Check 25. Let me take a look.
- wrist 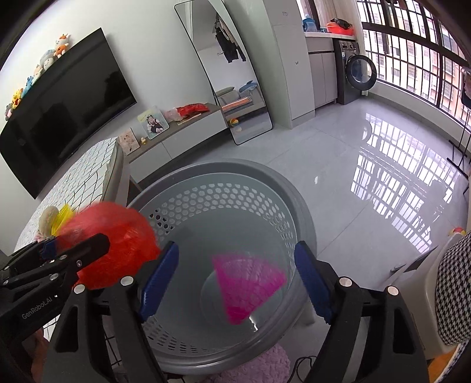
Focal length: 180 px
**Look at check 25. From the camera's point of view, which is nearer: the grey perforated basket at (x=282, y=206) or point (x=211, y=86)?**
the grey perforated basket at (x=282, y=206)

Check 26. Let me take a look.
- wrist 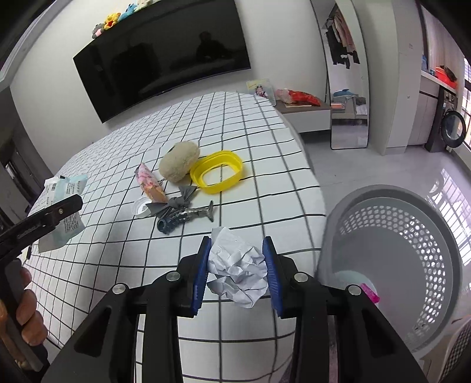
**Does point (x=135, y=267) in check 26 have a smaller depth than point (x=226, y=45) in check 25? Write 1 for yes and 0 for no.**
1

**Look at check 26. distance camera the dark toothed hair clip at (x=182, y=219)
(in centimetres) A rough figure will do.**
approximately 21 cm

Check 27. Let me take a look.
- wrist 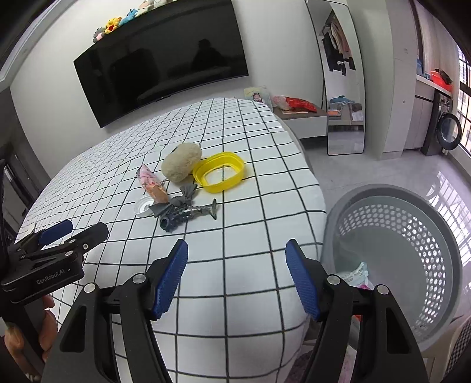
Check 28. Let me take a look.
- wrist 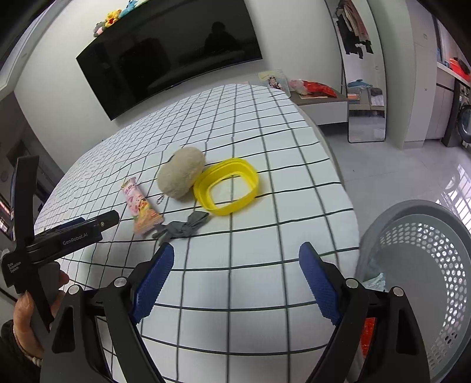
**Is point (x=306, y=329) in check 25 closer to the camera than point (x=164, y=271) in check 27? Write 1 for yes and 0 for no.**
0

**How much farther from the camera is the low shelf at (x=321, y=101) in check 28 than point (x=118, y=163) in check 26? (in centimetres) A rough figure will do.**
66 cm

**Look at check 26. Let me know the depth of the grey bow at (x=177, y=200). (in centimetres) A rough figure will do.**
approximately 22 cm

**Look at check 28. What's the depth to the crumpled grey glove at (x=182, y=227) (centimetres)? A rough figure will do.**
approximately 18 cm

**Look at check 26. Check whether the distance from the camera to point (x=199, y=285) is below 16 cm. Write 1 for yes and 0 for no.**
1

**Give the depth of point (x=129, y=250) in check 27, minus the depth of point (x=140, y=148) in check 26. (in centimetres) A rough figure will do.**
-21 cm

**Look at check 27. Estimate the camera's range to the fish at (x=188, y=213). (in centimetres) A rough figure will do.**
approximately 21 cm

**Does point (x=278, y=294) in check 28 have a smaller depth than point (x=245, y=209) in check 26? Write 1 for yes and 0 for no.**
1

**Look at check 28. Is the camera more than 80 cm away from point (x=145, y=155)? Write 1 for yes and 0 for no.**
0

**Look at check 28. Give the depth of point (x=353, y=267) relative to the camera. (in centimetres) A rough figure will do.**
approximately 12 cm

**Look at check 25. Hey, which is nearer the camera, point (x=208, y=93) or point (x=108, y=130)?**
point (x=108, y=130)

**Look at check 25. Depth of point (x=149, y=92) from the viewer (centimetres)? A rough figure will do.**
approximately 115 cm

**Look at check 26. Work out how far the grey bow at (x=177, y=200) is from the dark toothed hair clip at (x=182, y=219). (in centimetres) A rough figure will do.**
approximately 3 cm

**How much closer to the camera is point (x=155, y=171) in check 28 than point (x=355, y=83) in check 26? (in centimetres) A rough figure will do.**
70 cm

